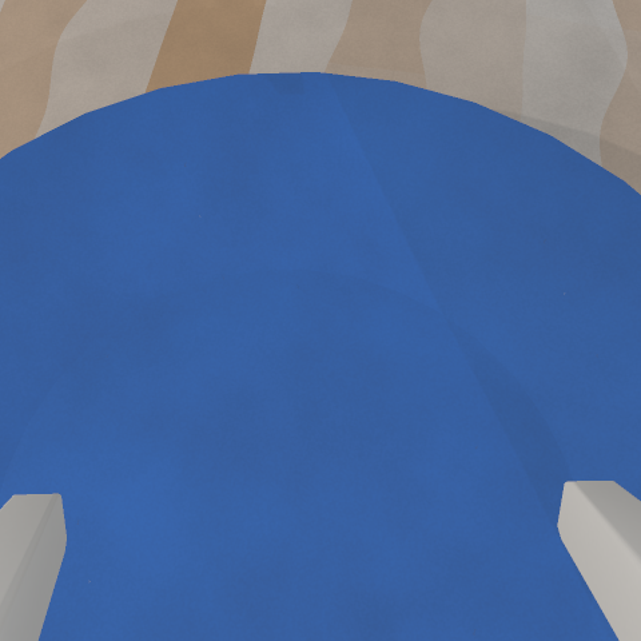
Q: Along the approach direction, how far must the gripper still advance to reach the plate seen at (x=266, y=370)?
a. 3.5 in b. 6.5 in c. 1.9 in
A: a.
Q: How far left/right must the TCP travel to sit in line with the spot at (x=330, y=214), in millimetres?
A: Right 15 mm
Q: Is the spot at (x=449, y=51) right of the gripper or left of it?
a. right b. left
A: a.
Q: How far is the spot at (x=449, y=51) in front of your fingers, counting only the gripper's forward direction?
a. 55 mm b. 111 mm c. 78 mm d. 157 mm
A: d.
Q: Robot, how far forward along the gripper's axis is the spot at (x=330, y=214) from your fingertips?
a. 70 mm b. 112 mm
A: b.
